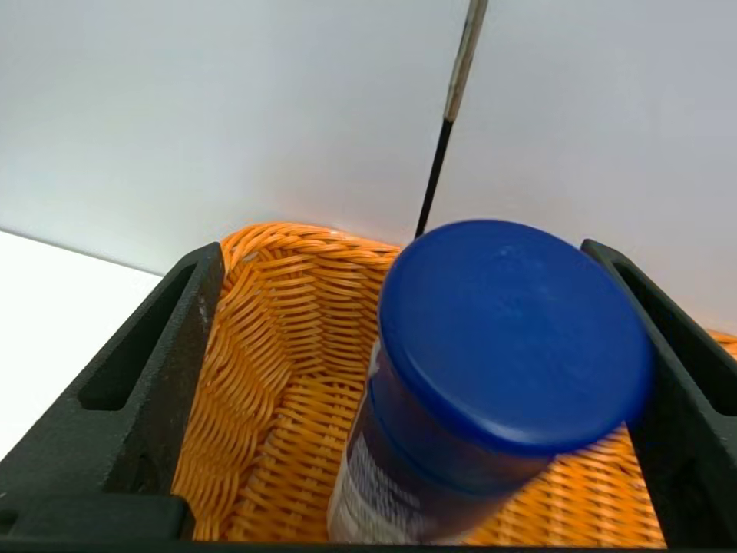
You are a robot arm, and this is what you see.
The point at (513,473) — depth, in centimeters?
Around 8.8 cm
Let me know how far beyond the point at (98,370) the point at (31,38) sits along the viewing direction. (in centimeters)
Around 12.2 cm
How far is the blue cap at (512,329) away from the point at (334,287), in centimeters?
Around 15.9 cm
